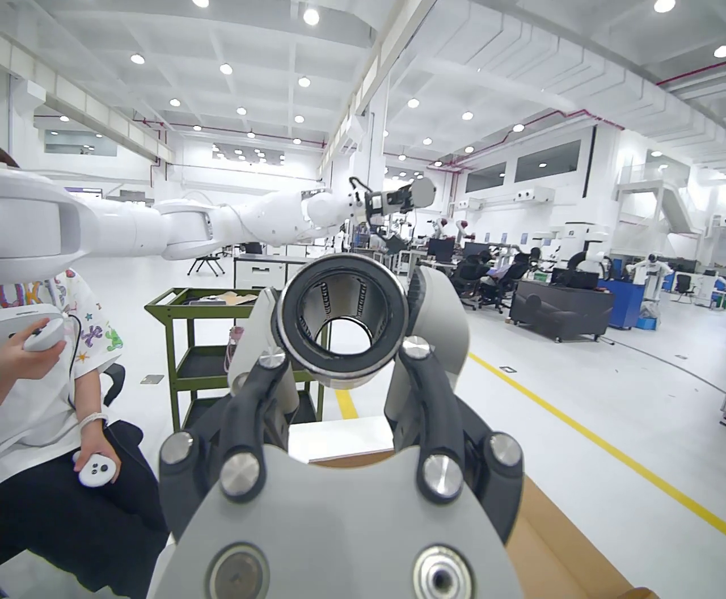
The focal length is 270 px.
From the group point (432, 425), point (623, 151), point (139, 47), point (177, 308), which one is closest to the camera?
point (432, 425)

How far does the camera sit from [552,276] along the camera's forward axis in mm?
3148

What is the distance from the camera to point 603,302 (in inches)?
114.72

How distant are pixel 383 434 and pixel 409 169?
679.4 cm

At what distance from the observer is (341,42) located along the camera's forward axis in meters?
3.662

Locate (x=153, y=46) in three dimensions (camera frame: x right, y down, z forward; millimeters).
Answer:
(-3039, -3588, 3728)

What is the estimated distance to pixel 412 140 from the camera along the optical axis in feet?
20.299

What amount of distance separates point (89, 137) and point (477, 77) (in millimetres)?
7858

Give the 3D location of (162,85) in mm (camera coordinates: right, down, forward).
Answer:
(-3637, -3757, 4802)

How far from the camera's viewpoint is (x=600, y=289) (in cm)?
292.9

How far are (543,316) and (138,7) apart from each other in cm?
621.2

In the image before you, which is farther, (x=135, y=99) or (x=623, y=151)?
(x=135, y=99)

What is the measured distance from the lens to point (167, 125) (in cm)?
602.6

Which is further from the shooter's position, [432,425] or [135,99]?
[135,99]

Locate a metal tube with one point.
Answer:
[346, 366]

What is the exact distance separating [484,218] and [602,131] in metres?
2.576

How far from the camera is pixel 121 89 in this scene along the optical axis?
4.750m

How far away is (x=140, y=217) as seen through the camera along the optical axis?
16.84 inches
